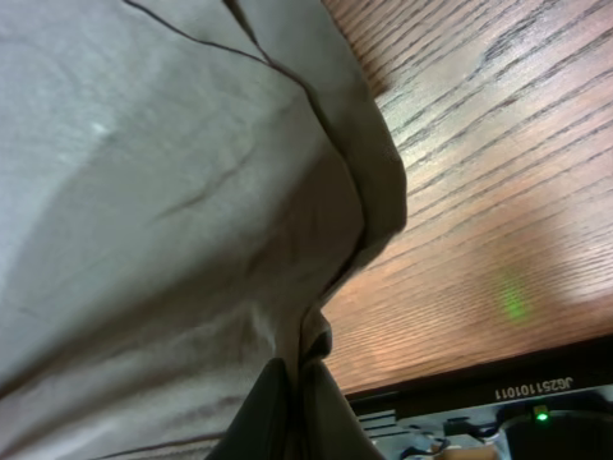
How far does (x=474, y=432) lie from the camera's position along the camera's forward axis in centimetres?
25.1

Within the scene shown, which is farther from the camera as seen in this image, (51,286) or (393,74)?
(51,286)

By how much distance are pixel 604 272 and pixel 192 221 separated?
0.628ft

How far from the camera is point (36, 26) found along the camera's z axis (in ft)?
0.416

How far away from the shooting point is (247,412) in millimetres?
66

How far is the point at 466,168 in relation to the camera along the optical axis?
0.516ft

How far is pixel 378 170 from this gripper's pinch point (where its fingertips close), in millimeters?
91

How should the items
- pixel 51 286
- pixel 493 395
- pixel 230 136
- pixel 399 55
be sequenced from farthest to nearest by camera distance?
pixel 493 395
pixel 51 286
pixel 230 136
pixel 399 55

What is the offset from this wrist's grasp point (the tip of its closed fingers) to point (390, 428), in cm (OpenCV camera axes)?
(6.2, 10.7, 20.0)

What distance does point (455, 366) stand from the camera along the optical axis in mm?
278

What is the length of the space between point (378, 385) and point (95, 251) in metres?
0.219

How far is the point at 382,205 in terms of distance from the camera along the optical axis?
171 mm

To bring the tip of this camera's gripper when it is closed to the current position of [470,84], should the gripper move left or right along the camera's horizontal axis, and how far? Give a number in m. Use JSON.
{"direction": "right", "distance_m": 0.054}

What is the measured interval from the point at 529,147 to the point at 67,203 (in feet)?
0.616

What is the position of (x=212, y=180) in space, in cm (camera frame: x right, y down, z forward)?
(-3.7, -1.9, 16.3)

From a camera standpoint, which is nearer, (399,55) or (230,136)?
(399,55)

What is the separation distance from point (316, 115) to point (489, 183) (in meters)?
0.073

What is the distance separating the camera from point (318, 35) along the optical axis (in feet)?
0.412

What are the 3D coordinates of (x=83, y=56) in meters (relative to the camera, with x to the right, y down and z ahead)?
(-0.073, -0.057, 0.133)

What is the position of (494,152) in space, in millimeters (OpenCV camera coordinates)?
(68, -28, 151)

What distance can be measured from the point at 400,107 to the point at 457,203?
0.174 ft

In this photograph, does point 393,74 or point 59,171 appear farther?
point 59,171

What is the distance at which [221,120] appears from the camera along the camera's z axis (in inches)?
5.69

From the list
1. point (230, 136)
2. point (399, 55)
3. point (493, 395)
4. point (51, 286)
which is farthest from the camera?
point (493, 395)

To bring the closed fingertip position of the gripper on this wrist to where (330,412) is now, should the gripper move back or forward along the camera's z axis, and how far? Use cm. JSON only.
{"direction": "back", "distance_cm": 2.9}

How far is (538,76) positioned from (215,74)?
10.1 centimetres

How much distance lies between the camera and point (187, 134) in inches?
5.90
